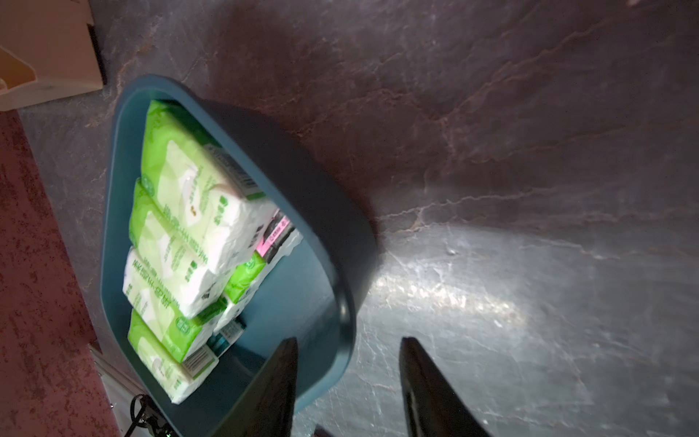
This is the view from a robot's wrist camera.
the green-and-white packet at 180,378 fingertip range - 167 mm
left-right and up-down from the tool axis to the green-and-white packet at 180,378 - left 125 mm, down 99 mm
